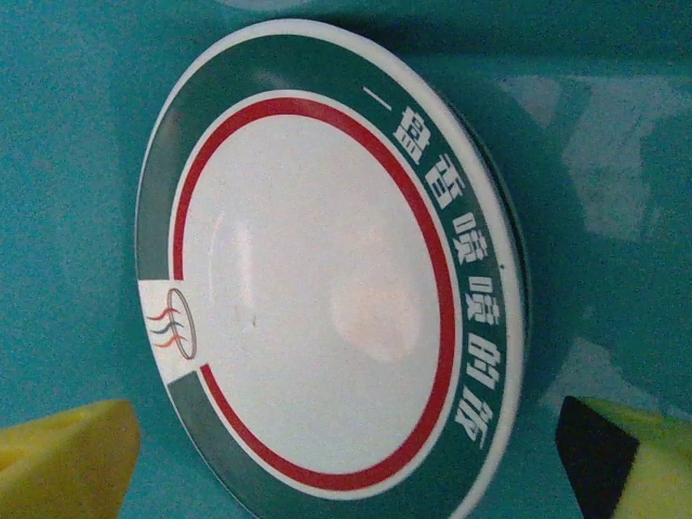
Query: Quick sanity check: point column 297, row 119 more than 8 cm out from the camera? Yes or no?
Result: Yes.
Query: Tell me how far into the scene the plate at column 324, row 281 sits, measured from the camera. In cm, please. A rough figure will do.
Result: 15 cm.
Query: Distance between point column 295, row 242 and the plate at column 324, row 281 please
In cm, please. A rough figure will do.
Result: 2 cm.
Query: Please verify whether the lens is less than 5 cm from point column 653, row 195. Yes or no?
Result: No.
Query: Of point column 295, row 242 and point column 500, row 237, which has the smaller depth?
Result: Point column 500, row 237.
